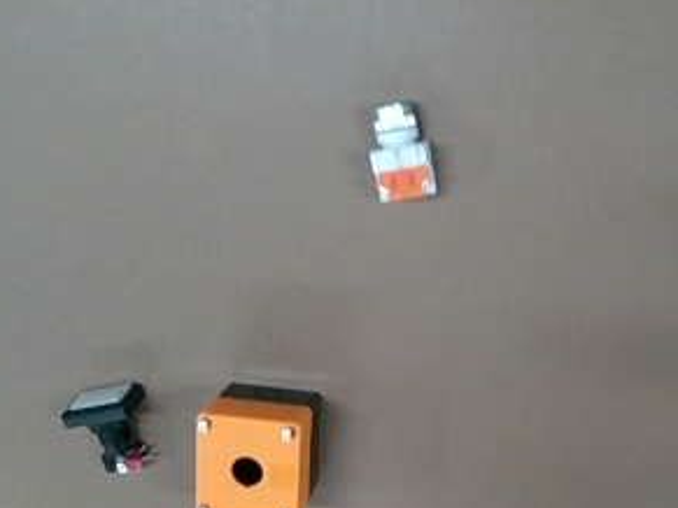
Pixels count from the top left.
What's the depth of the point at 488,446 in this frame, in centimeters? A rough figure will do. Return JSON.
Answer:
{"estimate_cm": 65}
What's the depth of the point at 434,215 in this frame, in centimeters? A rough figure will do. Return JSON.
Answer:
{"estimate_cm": 62}
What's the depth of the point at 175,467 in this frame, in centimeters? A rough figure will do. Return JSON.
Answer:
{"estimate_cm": 70}
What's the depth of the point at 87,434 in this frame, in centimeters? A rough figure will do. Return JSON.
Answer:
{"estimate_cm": 71}
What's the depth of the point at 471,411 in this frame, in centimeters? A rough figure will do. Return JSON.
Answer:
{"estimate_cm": 64}
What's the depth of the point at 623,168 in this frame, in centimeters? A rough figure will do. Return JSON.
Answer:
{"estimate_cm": 59}
